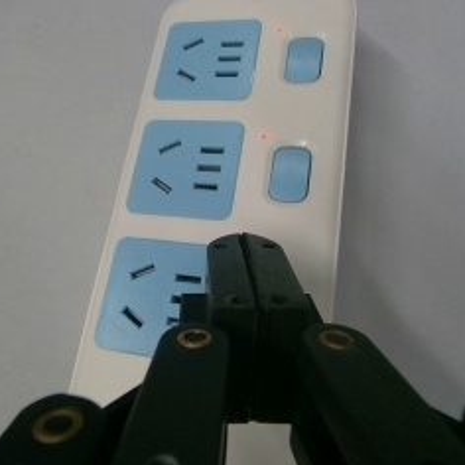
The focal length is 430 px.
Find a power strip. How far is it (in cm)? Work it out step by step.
Pixel: (253, 109)
Opposite edges: (123, 176), (340, 229)
Apparent span = √((340 − 123)² + (229 − 176)²) = 223 px
True span ≈ 6.9 cm
Depth = focal length × true span ÷ apparent span = 430 × 6.9 ÷ 223 = 13.3 cm
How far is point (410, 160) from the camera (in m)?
0.150
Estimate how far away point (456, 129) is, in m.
0.149
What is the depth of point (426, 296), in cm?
13.4
